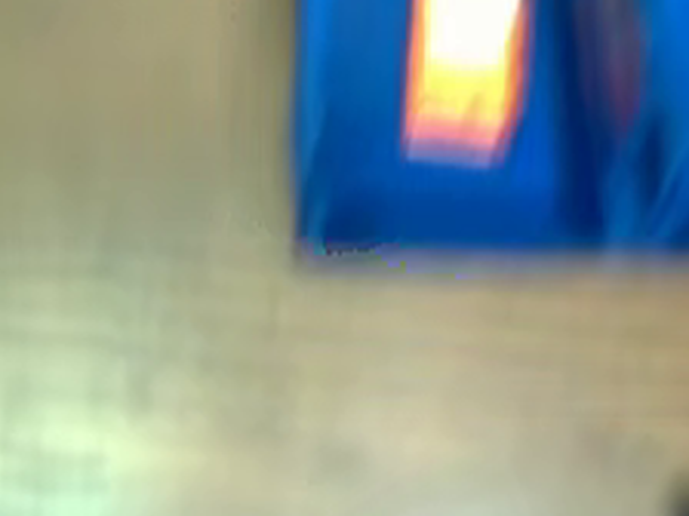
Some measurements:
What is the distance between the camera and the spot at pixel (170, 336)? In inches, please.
approx. 12.6 inches
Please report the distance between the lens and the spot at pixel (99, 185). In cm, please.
approx. 32.8 centimetres
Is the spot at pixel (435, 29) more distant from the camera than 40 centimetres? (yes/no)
no
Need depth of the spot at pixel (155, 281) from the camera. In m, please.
approx. 0.324 metres
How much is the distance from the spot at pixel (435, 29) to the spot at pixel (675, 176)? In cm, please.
approx. 9.2 centimetres
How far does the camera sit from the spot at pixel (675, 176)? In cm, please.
approx. 26.6 centimetres
